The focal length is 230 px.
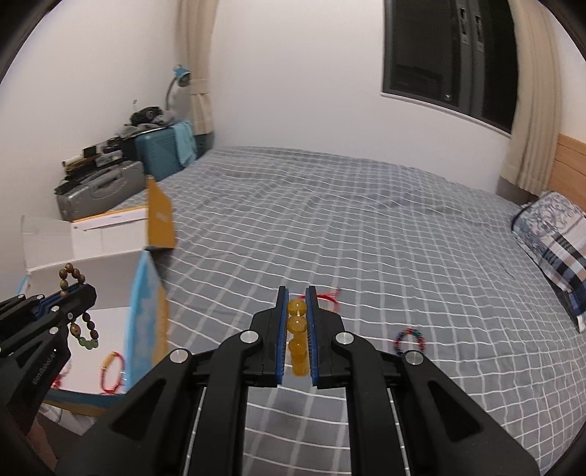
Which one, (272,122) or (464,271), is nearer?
(464,271)

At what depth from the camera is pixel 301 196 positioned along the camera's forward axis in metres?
0.817

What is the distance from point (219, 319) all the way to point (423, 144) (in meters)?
1.161

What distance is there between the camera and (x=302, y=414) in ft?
0.738

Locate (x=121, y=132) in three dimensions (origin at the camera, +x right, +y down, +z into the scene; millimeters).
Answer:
(-889, -529, 772)

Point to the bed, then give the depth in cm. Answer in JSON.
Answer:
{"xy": [366, 227], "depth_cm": 66.3}

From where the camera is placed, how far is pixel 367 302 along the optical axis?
15.72 inches

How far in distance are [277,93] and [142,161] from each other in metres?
0.781

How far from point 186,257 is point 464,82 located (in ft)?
4.858

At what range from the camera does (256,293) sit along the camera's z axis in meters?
0.404

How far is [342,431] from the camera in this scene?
0.204m

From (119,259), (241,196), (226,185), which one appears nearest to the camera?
(119,259)

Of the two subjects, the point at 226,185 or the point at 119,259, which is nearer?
the point at 119,259

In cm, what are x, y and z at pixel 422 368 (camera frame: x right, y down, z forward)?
(3.8, 4.0, 5.4)

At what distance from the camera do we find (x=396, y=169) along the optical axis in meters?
0.987

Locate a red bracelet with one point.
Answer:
(112, 372)

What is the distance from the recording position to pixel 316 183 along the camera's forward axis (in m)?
0.916

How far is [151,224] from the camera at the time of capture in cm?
32.8

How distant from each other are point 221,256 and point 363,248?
34.9 centimetres

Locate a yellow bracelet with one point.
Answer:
[297, 341]
